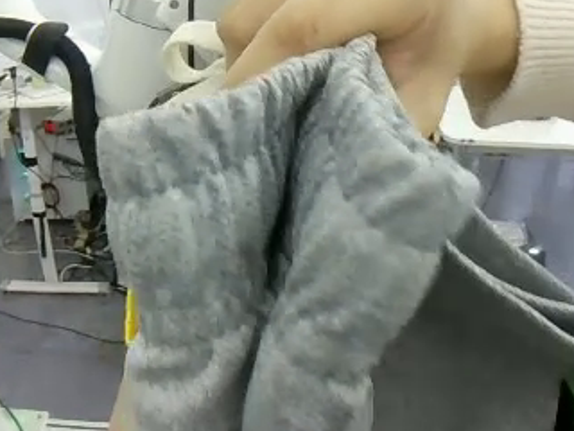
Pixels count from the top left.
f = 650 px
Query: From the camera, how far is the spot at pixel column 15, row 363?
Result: 2.18 meters.
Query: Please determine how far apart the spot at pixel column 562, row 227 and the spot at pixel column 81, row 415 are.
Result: Around 2.46 meters.
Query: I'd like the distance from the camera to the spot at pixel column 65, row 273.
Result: The spot at pixel column 65, row 273 sits about 2.66 meters away.
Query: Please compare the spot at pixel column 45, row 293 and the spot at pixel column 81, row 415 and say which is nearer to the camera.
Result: the spot at pixel column 81, row 415
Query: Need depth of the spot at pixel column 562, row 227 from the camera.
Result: Depth: 3.15 meters.
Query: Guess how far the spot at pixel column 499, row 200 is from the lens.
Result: I'd say 3.49 meters.
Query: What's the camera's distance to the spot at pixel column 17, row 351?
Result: Roughly 2.25 meters from the viewpoint.
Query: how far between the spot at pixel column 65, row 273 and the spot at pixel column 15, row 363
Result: 0.56 meters
